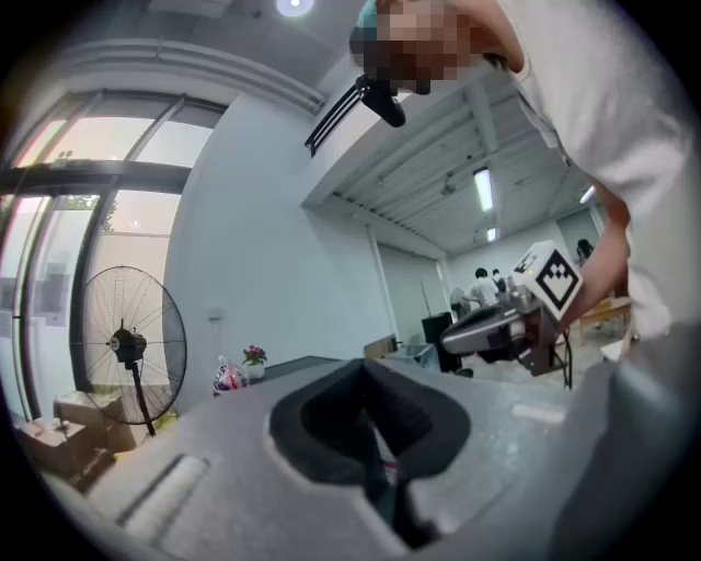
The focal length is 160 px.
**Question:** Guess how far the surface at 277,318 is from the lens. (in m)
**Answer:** Approximately 1.217m

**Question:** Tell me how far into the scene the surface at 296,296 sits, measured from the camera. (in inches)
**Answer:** Approximately 54.1in

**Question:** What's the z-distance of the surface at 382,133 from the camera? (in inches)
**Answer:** Approximately 39.8in

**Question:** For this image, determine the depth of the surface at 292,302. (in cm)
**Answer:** Approximately 134.0cm

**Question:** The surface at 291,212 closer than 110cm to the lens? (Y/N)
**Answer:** N

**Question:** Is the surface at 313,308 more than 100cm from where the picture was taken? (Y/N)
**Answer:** Y

